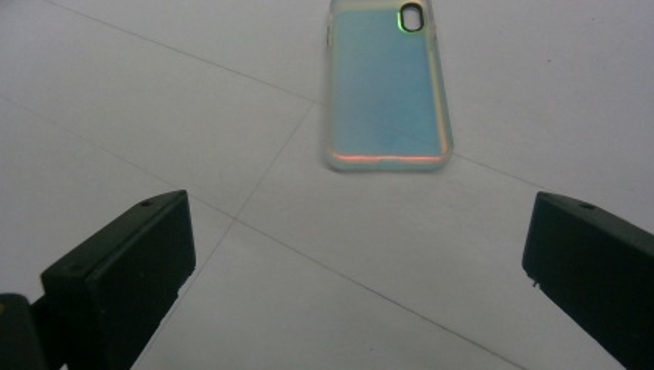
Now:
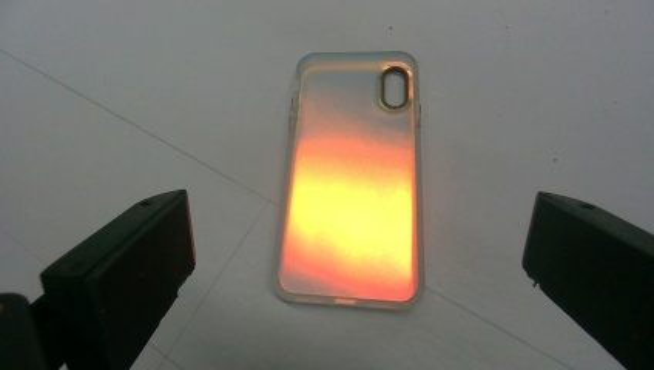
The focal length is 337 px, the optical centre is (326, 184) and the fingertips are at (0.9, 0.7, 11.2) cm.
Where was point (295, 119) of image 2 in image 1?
[331, 42]
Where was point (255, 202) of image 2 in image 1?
[302, 104]
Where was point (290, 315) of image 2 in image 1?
[340, 180]
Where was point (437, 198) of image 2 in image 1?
[455, 90]
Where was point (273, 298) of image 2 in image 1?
[325, 169]
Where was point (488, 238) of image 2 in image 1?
[500, 116]
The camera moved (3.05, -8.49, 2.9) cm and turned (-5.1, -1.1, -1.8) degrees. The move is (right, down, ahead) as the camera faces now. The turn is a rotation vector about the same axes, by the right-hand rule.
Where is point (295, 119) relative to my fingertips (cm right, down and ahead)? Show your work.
Same point in image 1: (331, 42)
Lens distortion: small
Corrected for the turn = (331, 42) rotated by (5.1, 1.1, 1.8) degrees = (343, 5)
Shift in y = 5 - 119 = -114 px
Pixels from centre = 5 - 184 = -179 px
Depth = (focal length × move down - pixels from centre × move ahead) / shift = (337 × (-8.49) - (-179) × 2.9) / (-114) = (-2861.13 - (-519.1)) / (-114) = -2342.03 / (-114) = 20.5 cm
Right of the camera = (x - centre x) × depth / focal length = (295 - 326) × 20.5 / 337 = -1.9 cm
Down from the camera = (y - centre y) × depth / focal length = (119 - 184) × 20.5 / 337 = -4.0 cm
Offset = (right, down, depth) - fingertips = (-1.9, -4.0, 20.5) - (0.9, 0.7, 11.2) = (-2.8, -4.7, 9.3) cm
Between the fingers? no
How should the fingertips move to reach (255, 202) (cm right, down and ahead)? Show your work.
Same point in image 1: (302, 104)
Lens distortion: small
Corrected for the turn = (302, 104) rotated by (5.1, 1.1, 1.8) degrees = (311, 71)
Shift in y = 71 - 202 = -131 px
Pixels from centre = 71 - 184 = -113 px
Depth = (focal length × move down - pixels from centre × move ahead) / shift = (337 × (-8.49) - (-113) × 2.9) / (-131) = (-2861.13 - (-327.7)) / (-131) = -2533.43 / (-131) = 19.3 cm
Right of the camera = (x - centre x) × depth / focal length = (255 - 326) × 19.3 / 337 = -4.1 cm
Down from the camera = (y - centre y) × depth / focal length = (202 - 184) × 19.3 / 337 = 1.0 cm
Offset = (right, down, depth) - fingertips = (-4.1, 1.0, 19.3) - (0.9, 0.7, 11.2) = (-5.0, 0.3, 8.1) cm
Between the fingers? no
